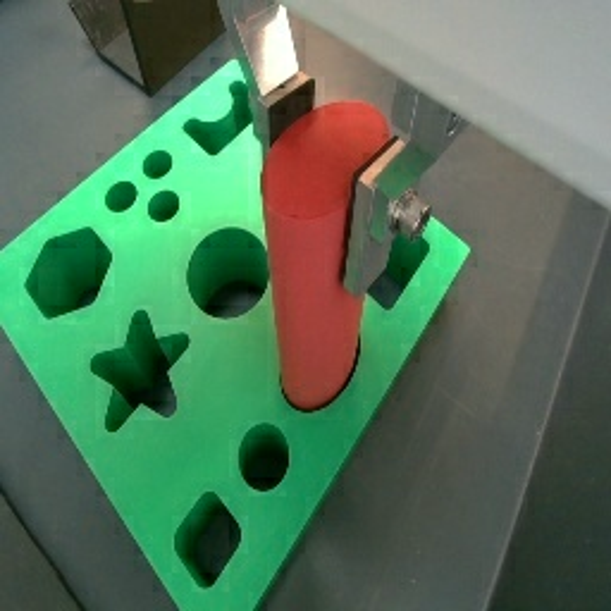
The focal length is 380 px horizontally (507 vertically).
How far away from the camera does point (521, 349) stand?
27.9cm

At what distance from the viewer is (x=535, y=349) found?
10.98 inches

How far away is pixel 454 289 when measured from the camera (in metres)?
0.297

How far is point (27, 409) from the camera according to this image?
0.253 metres

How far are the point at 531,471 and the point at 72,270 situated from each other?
13.11 inches

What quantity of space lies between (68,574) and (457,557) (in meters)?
0.232

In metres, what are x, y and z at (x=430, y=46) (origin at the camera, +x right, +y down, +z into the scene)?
(0.023, -0.034, 0.064)

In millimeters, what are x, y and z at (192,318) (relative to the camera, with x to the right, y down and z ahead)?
(-65, 5, 227)

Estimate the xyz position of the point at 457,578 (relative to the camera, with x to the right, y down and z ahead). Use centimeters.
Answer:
(9.5, 12.1, 22.1)

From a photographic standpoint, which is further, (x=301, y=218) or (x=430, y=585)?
(x=430, y=585)

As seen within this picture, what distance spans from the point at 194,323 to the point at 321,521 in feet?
0.395

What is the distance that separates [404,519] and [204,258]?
18.3 centimetres

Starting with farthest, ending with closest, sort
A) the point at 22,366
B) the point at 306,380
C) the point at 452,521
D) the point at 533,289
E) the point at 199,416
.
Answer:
the point at 533,289 → the point at 22,366 → the point at 452,521 → the point at 199,416 → the point at 306,380

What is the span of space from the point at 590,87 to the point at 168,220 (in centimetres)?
26.3

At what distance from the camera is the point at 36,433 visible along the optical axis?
0.247 m

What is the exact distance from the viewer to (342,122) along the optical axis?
0.438 ft

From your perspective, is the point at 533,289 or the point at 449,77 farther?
the point at 533,289

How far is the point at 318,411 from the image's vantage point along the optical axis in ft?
0.674

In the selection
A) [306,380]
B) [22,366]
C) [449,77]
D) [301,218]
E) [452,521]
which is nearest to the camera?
[449,77]

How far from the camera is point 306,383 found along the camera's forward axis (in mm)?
185

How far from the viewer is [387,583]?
21.9 centimetres

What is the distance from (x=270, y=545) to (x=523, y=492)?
170mm

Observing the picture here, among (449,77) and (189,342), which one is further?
(189,342)
